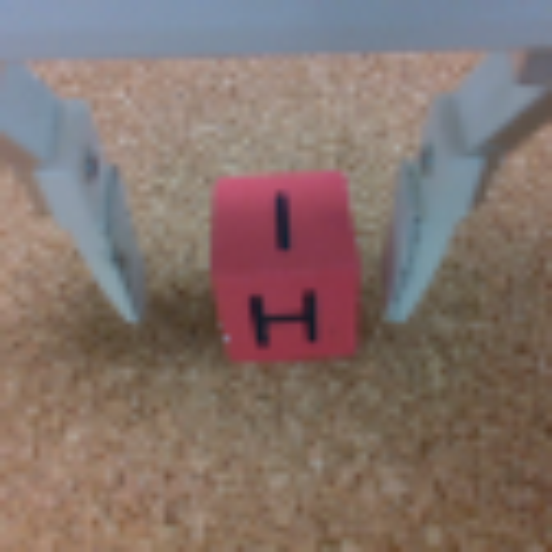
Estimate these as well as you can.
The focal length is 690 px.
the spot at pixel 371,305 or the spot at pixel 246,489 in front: spot at pixel 246,489
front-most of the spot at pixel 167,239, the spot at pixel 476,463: spot at pixel 476,463
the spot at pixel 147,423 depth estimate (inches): 6.9
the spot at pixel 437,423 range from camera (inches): 6.7
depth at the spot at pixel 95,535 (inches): 6.2
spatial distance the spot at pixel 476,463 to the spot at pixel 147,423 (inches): 3.2
